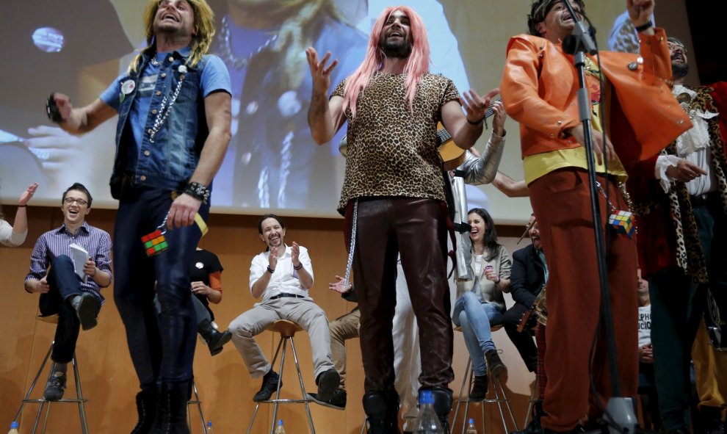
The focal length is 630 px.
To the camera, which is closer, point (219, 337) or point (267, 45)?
point (219, 337)

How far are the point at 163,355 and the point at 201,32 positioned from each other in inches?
46.0

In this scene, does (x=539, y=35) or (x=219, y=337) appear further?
(x=219, y=337)

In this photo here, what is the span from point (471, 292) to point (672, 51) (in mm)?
2337

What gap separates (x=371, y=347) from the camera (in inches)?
84.1

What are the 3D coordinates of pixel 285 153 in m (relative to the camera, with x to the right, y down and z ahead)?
(-0.67, -0.54, 5.43)

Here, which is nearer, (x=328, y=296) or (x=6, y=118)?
(x=6, y=118)

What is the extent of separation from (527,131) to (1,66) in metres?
4.58

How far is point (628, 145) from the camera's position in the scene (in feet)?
7.58

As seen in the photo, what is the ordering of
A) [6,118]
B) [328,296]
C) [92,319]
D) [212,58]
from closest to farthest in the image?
[212,58], [92,319], [6,118], [328,296]

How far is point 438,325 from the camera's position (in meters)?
2.08

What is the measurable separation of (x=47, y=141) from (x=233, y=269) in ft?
6.22

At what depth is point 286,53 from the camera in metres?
5.47

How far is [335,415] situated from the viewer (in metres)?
5.70

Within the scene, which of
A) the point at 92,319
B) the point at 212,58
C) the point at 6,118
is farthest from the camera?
the point at 6,118

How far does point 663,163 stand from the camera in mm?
2461

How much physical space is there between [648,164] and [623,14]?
369cm

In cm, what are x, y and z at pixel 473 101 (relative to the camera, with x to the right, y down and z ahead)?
(37, -39, 214)

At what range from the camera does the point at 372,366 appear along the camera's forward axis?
213cm

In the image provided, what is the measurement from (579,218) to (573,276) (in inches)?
7.3

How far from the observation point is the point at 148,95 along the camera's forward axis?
84.2 inches

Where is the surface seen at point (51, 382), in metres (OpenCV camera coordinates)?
(-2.06, 1.09, 4.20)

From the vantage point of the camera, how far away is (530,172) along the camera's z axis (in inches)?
85.1
